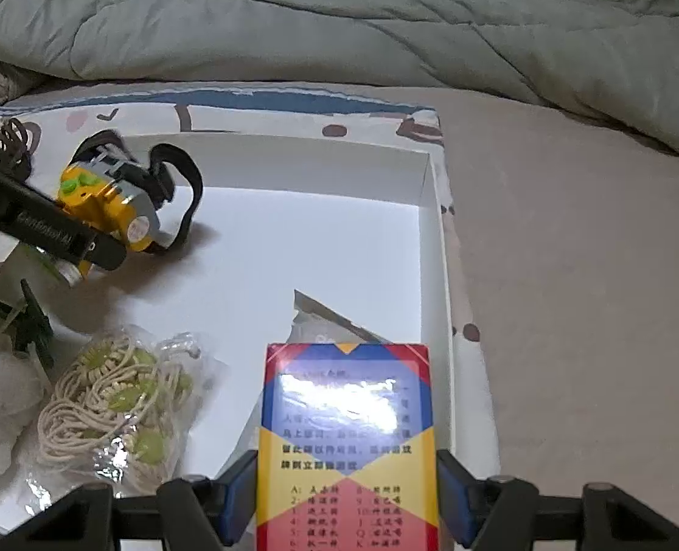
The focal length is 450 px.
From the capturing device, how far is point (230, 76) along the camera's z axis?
60.4 cm

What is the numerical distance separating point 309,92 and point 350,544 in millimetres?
535

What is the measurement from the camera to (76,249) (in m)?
0.202

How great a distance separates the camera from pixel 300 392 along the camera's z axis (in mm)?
133

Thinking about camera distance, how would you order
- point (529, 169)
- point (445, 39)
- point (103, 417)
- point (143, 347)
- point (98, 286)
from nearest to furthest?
point (103, 417) → point (143, 347) → point (98, 286) → point (529, 169) → point (445, 39)

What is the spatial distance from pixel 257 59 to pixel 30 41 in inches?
15.56

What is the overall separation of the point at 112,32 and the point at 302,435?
2.341 feet

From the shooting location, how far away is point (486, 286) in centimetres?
32.7

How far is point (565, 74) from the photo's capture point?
581mm

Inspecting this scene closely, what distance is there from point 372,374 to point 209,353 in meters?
0.146

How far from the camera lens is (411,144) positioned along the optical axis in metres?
0.422

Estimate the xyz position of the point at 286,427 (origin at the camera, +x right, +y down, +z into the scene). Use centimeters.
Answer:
(-1.6, 4.4, 12.7)

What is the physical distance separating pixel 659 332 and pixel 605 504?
32.1 cm

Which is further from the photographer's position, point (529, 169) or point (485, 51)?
point (485, 51)

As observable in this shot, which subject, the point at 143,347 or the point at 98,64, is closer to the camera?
the point at 143,347

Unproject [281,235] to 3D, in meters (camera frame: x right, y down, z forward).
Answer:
(-0.043, -0.030, 0.334)

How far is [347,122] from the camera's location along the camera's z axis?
0.468 m

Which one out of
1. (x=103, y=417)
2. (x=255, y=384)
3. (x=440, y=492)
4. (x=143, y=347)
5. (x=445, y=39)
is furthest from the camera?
(x=445, y=39)

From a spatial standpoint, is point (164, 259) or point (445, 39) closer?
point (164, 259)

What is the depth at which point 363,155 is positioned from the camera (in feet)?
1.159

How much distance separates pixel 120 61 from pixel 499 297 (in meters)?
0.631

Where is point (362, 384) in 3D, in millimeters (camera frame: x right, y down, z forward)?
(7, 33, 134)

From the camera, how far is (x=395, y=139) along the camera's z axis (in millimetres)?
430
